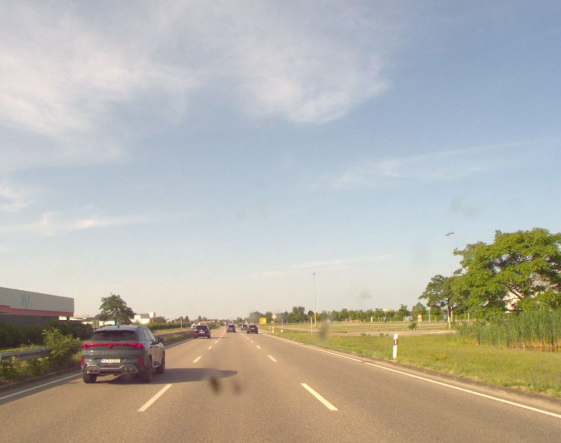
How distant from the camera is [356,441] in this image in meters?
6.05

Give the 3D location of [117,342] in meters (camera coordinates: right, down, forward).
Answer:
(-3.97, 2.85, 10.98)

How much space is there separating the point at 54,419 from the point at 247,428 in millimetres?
3341

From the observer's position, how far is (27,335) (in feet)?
201

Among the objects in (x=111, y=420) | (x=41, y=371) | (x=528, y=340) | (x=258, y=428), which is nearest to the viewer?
(x=258, y=428)

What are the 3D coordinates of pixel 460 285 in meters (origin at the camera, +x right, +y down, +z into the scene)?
(16.06, 5.98, 45.60)

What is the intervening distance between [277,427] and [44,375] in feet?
31.1

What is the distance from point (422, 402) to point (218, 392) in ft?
14.3

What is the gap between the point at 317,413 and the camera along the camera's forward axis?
7930mm

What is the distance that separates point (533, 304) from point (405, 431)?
36281mm

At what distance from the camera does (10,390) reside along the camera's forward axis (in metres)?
10.7

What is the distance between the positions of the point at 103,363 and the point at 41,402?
1925mm

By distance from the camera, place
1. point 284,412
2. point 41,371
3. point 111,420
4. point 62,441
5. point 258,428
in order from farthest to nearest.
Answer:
point 41,371, point 284,412, point 111,420, point 258,428, point 62,441

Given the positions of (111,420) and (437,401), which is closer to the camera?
(111,420)

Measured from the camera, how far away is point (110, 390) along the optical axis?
35.6 ft

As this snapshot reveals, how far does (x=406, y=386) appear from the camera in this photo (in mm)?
11570

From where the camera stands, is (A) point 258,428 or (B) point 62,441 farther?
(A) point 258,428

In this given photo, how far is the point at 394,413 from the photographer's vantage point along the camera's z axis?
26.4 ft

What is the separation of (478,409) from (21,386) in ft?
35.4

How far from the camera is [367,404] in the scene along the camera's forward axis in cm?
892

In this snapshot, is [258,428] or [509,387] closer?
[258,428]

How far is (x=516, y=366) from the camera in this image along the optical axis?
18.8 meters

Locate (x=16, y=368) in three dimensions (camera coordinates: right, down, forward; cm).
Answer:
(-683, 365, 1126)
